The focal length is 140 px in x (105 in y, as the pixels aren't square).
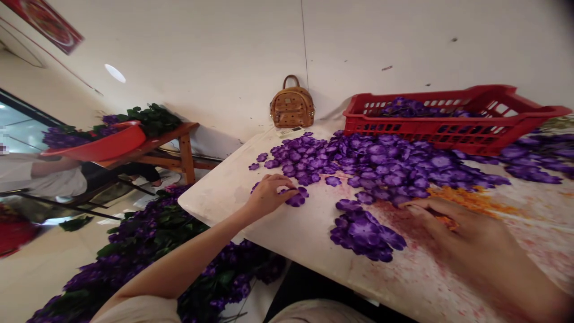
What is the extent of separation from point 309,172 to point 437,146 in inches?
13.74

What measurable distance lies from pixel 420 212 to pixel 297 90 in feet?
2.099

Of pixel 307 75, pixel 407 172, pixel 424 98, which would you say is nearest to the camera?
pixel 407 172

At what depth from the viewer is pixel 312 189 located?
367mm

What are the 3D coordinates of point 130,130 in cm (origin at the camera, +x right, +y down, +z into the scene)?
(-98.9, -25.4, 92.0)

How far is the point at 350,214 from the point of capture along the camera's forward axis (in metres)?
0.284

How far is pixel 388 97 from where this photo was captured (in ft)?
1.673

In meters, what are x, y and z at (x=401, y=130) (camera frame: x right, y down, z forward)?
(0.326, -0.103, 0.378)

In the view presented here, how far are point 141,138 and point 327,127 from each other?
4.168ft

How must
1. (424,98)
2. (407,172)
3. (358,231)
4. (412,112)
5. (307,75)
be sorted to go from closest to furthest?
(358,231) → (407,172) → (412,112) → (424,98) → (307,75)

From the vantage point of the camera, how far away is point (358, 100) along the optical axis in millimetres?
526

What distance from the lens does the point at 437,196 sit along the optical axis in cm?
28.9

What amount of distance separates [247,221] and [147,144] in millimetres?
1154

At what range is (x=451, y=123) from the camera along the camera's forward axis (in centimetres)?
32.8

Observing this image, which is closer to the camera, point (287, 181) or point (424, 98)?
point (287, 181)

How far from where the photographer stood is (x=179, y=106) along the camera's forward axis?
1121mm

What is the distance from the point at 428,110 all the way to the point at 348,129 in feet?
0.695

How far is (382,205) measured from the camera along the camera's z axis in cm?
30.0

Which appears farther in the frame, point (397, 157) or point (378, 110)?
point (378, 110)

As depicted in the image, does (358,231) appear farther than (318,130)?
No

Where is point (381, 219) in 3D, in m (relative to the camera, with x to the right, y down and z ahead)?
(0.201, 0.159, 0.280)

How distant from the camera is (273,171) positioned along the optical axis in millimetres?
450

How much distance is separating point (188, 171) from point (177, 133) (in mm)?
465
